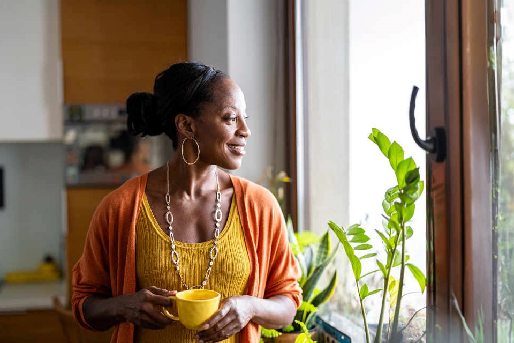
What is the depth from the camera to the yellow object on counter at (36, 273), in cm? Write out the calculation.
Edge pixels: (4, 277), (60, 273)
Actual size across the line of sight ≈ 27.6 cm
Size in the image = √((60 − 4)² + (277 − 273)²) = 56 px
Focal length ≈ 650 px
Distance from the camera = focal length × actual size / size in the image = 650 × 27.6 / 56 = 320.4 cm
